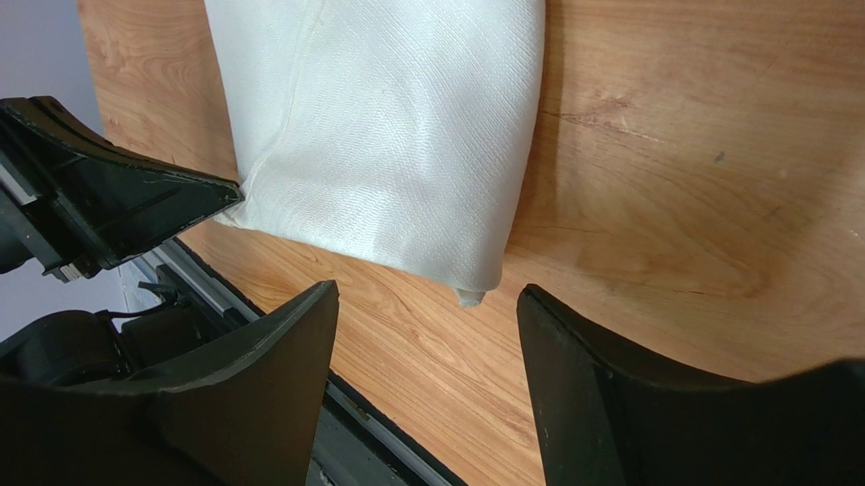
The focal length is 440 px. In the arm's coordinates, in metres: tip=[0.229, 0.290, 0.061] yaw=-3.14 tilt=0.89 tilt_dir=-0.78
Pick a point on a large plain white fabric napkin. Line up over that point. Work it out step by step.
Large plain white fabric napkin: pixel (382, 90)
Going straight down, the gripper lands at: (455, 277)
Offset right in the picture ≈ -0.056 m
Offset up in the picture ≈ 0.068 m
Picture right, in the arm's axes = (cos(yaw), sin(yaw)) = (cos(-3.14), sin(-3.14)) = (-1.000, -0.002)
Picture up, in the arm's axes = (-sin(yaw), cos(yaw)) = (0.002, -1.000)
Move = offset right × picture right + offset up × picture up = -0.056 × (-1.000, -0.002) + 0.068 × (0.002, -1.000) = (0.056, -0.068) m
New position = tip + move = (0.229, 0.290) + (0.056, -0.068) = (0.285, 0.222) m
Distance to move = √(0.056² + (-0.068)²) = 0.088 m
Lined up before moving (within 0.02 m)? 0.088 ≥ 0.02, so no
